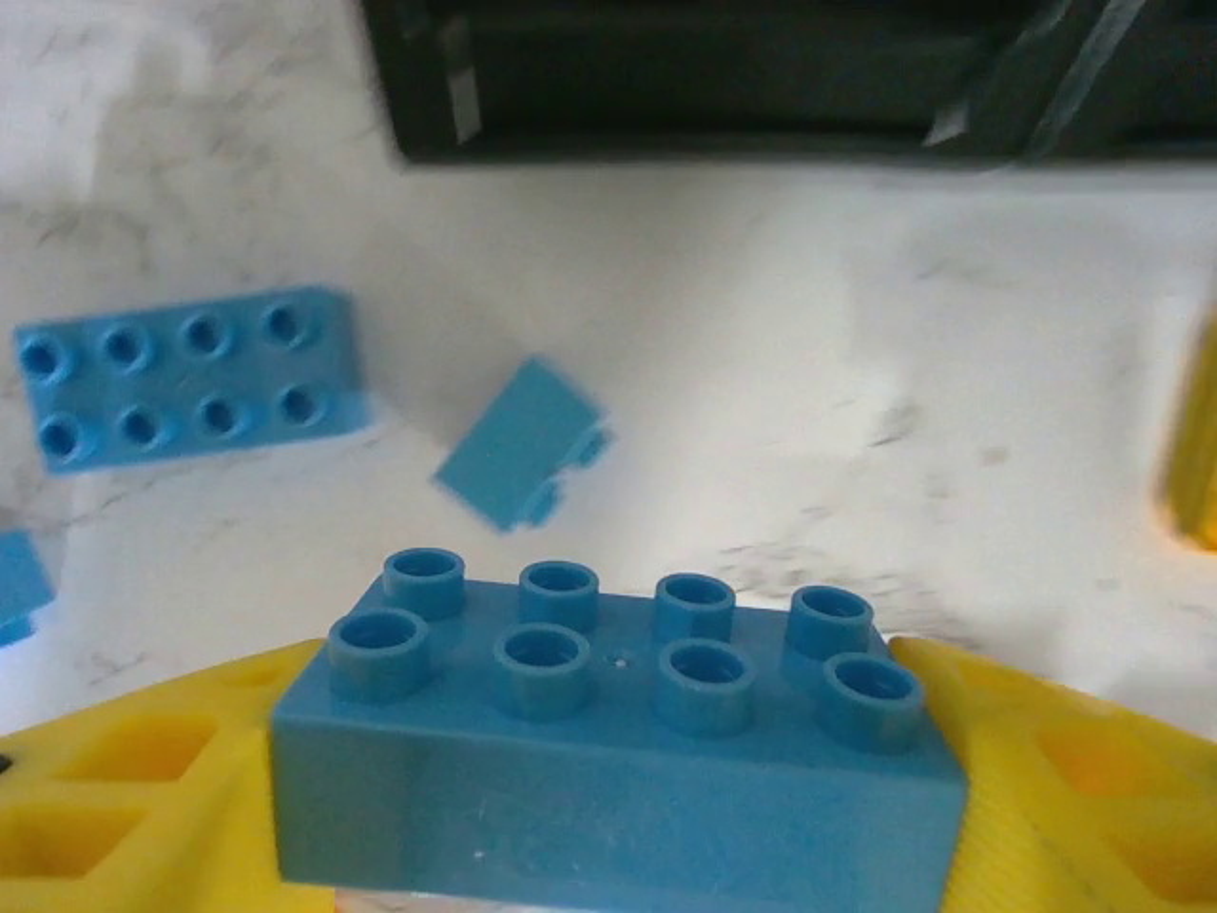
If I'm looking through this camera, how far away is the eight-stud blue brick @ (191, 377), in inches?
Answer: 5.9 in.
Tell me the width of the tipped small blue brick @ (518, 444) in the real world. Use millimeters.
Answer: 19 mm.
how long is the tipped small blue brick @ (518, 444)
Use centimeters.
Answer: 3.1 cm.
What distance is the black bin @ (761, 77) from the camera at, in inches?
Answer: 5.2 in.
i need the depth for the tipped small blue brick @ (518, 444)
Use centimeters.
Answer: 14.5 cm.
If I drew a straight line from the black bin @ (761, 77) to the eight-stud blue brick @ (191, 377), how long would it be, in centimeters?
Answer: 12.5 cm.
